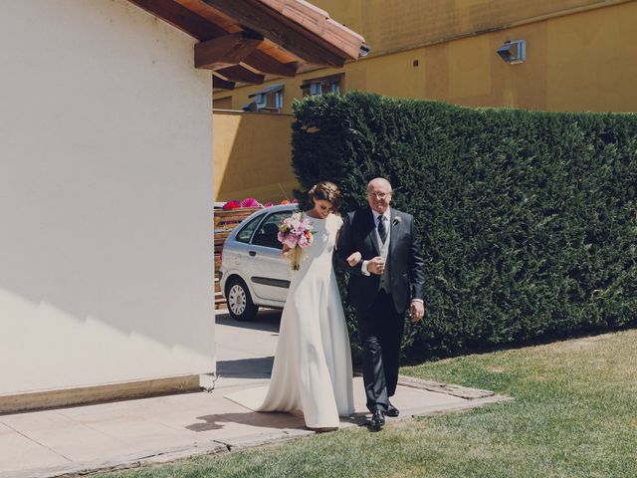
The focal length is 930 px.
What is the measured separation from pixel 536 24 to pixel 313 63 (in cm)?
1031

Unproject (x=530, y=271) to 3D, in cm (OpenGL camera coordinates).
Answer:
(259, -39, -1130)

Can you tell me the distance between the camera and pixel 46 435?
7344 mm

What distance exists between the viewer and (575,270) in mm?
11922

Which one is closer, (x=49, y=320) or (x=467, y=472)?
(x=467, y=472)

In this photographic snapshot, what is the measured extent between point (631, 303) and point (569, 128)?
2.63 metres

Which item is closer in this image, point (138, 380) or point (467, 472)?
point (467, 472)

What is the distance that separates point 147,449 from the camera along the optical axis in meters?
6.84

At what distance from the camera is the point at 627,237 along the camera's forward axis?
1236cm

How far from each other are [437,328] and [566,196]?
2617mm

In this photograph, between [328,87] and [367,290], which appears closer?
[367,290]

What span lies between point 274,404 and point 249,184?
14.7 m

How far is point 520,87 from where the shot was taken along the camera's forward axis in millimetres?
18344

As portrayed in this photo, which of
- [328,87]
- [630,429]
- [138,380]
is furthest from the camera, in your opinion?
[328,87]

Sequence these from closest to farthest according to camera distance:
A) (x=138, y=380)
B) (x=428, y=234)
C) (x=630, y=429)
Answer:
(x=630, y=429), (x=138, y=380), (x=428, y=234)

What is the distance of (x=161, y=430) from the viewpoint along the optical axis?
7492mm

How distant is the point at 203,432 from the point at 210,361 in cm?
175

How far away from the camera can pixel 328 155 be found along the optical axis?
993cm

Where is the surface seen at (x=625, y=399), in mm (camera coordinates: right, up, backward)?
(2783, -1457, -8422)

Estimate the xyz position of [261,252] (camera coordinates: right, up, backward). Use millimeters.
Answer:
(-867, -204, -14078)

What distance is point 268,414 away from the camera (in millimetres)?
8070

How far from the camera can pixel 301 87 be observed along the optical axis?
2358cm

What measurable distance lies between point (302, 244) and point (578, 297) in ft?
18.4
